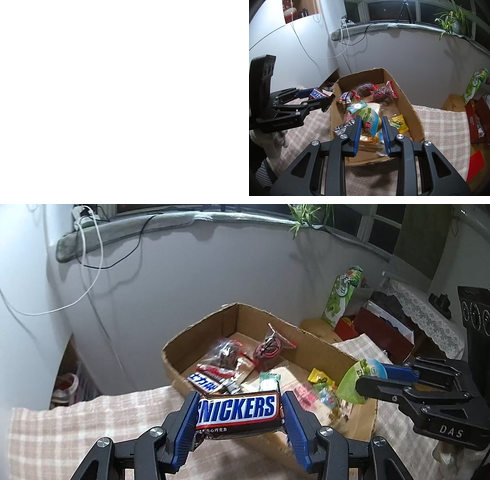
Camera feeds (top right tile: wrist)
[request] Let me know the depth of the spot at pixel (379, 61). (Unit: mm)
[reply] 585 mm
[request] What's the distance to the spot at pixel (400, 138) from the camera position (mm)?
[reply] 76 mm
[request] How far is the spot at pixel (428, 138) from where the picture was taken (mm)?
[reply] 177 mm
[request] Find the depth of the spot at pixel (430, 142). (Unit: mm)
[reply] 65 mm
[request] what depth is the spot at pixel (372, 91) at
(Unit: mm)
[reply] 274 mm
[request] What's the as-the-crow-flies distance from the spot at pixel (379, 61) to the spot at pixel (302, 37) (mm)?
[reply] 533 mm
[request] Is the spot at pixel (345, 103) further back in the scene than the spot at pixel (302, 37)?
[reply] no
